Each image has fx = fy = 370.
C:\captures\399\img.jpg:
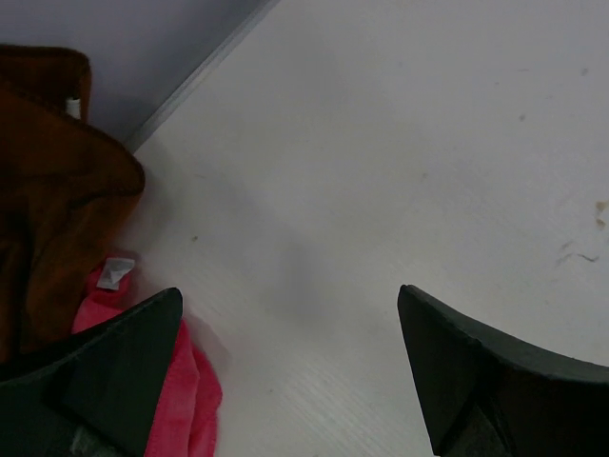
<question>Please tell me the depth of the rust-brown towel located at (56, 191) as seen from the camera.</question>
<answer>24.7 centimetres</answer>
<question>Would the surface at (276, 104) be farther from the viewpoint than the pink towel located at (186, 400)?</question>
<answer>Yep</answer>
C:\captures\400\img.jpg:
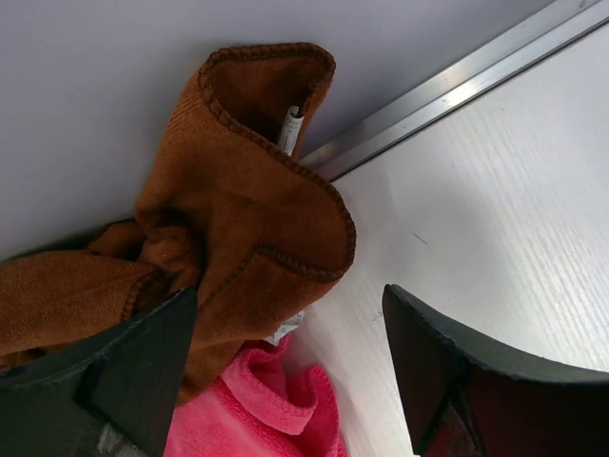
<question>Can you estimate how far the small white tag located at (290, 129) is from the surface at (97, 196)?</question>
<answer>11.1 centimetres</answer>
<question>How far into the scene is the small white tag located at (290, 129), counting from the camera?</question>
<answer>16.6 centimetres</answer>
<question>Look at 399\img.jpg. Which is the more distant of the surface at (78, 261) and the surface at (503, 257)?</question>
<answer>The surface at (503, 257)</answer>
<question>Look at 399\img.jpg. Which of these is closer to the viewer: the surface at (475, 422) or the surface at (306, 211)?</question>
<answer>The surface at (475, 422)</answer>
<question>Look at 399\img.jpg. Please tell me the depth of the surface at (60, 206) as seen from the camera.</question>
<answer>24.3 centimetres</answer>
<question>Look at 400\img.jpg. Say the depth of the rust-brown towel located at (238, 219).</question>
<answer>19.9 centimetres</answer>
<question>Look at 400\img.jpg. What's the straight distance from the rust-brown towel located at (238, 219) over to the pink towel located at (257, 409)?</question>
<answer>10.2 centimetres</answer>
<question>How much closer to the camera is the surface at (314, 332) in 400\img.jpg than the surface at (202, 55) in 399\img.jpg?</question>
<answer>7.3 centimetres</answer>
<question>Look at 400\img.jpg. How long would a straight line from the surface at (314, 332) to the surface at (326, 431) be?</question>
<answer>5.6 centimetres</answer>
